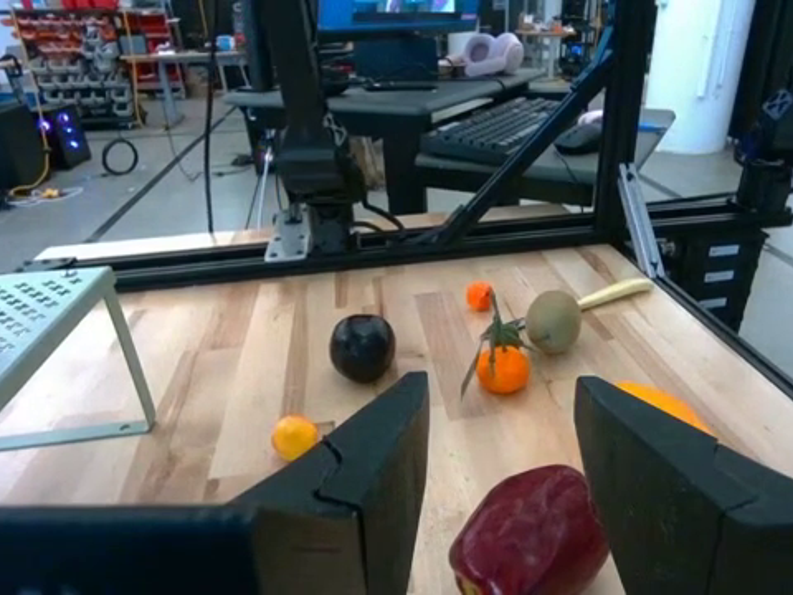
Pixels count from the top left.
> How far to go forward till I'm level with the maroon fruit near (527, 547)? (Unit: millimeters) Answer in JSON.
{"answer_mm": 105}
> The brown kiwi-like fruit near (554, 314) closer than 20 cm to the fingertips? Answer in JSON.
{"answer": false}
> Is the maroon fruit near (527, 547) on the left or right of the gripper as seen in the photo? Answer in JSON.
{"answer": "right"}
